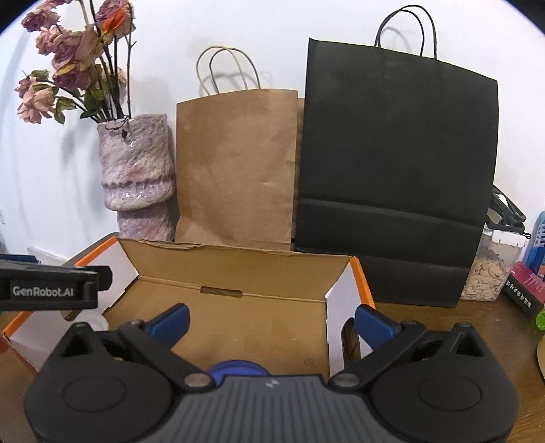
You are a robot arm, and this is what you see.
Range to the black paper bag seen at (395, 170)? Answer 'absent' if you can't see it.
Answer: roughly 25.7 centimeters
